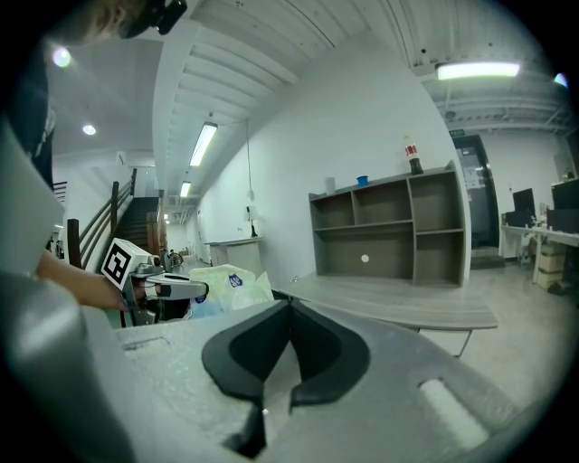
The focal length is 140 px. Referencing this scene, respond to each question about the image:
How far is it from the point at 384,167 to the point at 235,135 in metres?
2.462

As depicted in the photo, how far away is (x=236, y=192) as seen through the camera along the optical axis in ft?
6.759

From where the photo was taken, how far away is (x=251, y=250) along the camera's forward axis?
123.3cm

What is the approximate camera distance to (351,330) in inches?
2.30

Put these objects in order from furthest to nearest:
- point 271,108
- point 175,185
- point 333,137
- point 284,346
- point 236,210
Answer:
point 175,185 > point 236,210 > point 271,108 > point 333,137 > point 284,346

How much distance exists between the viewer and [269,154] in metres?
1.455

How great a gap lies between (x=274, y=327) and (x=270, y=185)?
1.526 m

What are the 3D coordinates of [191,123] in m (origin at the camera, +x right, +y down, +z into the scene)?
(-1.576, -1.732, 1.554)

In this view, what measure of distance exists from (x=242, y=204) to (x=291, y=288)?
4.979 feet

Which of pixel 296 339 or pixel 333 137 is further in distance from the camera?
pixel 333 137

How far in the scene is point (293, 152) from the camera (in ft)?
3.955

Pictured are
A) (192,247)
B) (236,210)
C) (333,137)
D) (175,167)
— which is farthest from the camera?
(192,247)

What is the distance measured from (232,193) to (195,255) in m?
3.777

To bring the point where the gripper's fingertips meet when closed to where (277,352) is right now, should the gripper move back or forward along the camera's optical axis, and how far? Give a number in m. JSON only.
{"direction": "back", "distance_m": 0.024}

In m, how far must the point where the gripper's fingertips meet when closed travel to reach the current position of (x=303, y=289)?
0.730

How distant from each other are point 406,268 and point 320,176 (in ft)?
2.877

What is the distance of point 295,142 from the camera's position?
117.7 cm

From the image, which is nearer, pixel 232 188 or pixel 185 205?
pixel 232 188

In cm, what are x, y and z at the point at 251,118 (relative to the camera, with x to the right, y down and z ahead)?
(-58.1, -174.2, 169.8)

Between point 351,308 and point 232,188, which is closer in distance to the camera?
point 351,308

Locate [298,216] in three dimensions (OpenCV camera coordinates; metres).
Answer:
(0.074, -0.135, 1.225)

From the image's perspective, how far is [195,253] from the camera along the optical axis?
4434mm

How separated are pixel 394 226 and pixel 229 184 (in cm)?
244.7

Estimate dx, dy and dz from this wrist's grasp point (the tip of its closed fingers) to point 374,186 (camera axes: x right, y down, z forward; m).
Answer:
(0.486, -0.305, 0.570)

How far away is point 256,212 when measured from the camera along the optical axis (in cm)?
156.4

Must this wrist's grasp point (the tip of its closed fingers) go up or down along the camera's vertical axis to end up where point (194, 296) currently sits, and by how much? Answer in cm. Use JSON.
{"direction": "down", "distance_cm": 5.6}

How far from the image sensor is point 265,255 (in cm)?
161.6
